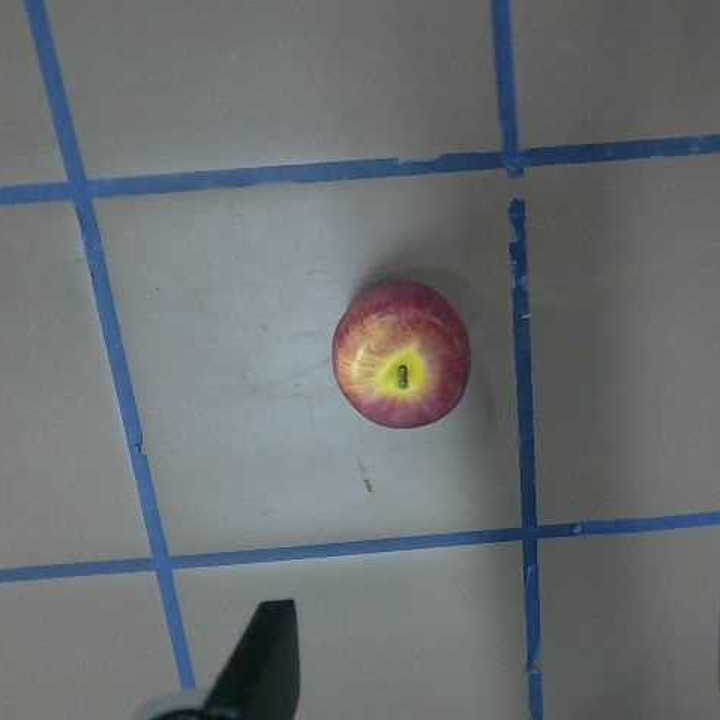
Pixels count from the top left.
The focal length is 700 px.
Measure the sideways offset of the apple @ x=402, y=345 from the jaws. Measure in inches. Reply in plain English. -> Centering the tool tip on the apple @ x=402, y=345 calls for a sideways translation of 1.5 inches to the left.
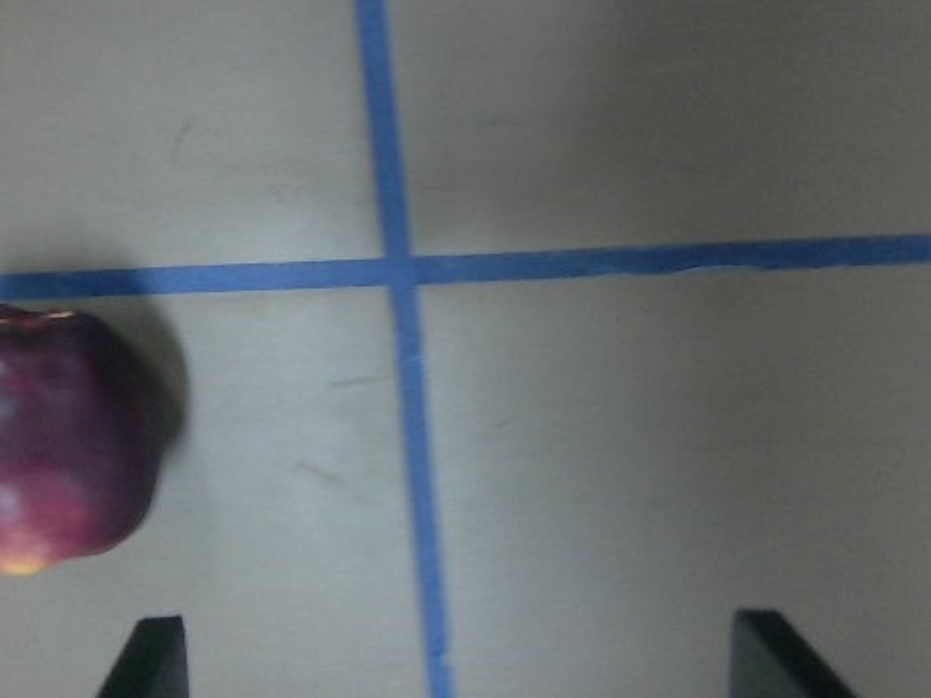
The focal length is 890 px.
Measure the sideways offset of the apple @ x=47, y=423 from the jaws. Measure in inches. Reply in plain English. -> Centering the tool tip on the apple @ x=47, y=423 calls for a sideways translation of 4.8 inches to the left.
